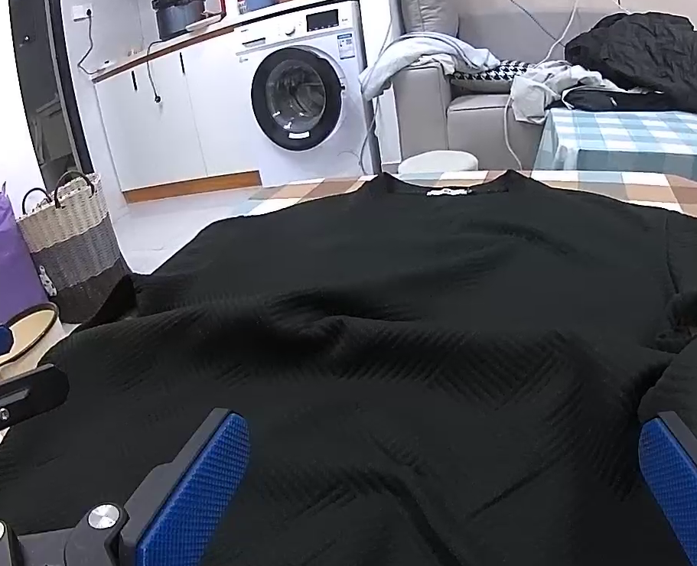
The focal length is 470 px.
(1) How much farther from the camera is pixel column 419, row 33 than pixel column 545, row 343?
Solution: 1.66 m.
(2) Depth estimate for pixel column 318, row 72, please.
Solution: 2.17 m.
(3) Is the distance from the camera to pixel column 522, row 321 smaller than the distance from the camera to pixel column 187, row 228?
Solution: Yes.
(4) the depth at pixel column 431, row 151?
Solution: 2.04 m.
